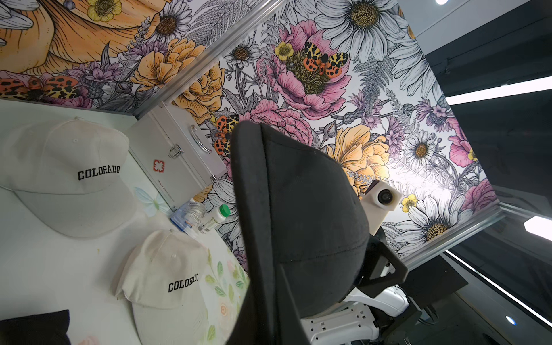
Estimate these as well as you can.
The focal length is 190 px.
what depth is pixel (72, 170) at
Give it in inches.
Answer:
about 13.7 in
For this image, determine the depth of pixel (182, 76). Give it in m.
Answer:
about 0.683 m
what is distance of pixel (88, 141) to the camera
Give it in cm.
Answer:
about 36.2 cm
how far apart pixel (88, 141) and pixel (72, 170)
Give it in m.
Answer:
about 0.054 m
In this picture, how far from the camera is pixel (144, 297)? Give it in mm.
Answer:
about 349 mm
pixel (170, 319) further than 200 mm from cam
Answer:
yes
